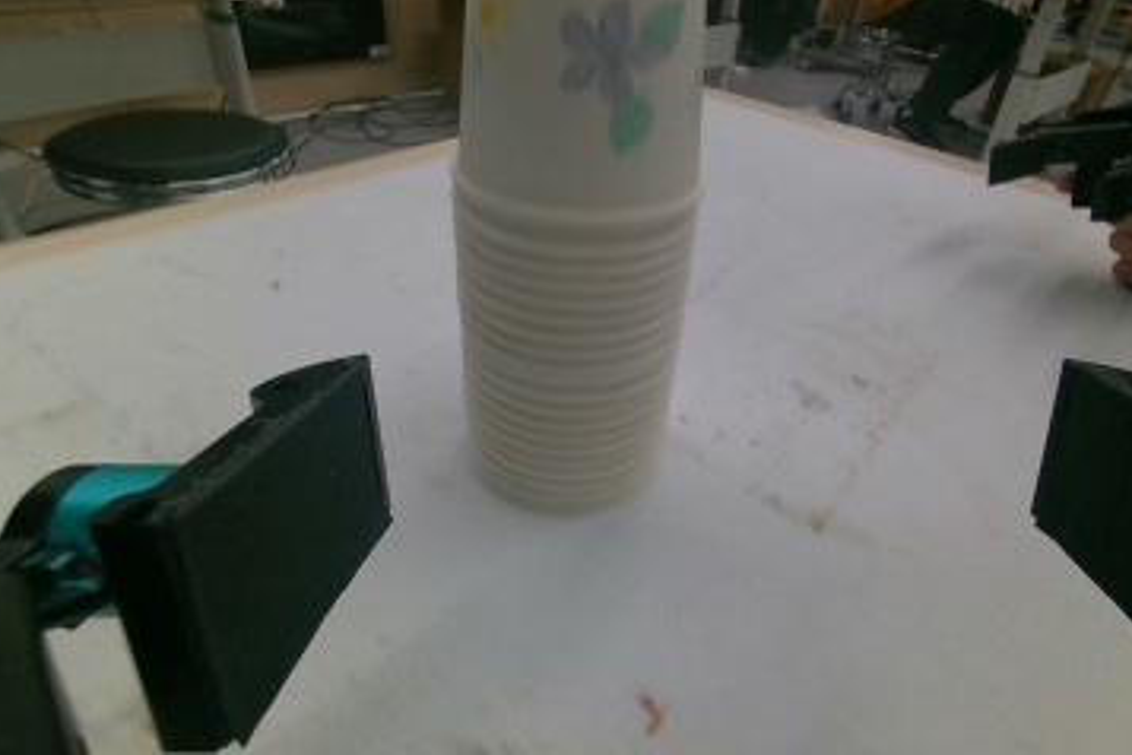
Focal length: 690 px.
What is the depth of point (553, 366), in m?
0.20
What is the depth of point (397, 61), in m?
2.51
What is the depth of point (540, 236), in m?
0.18
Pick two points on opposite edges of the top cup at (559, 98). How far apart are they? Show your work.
Physical size ≈ 5.9 cm
Edges: (463, 95), (697, 104)
Apparent size = √((697 − 463)² + (104 − 95)²) = 234 px
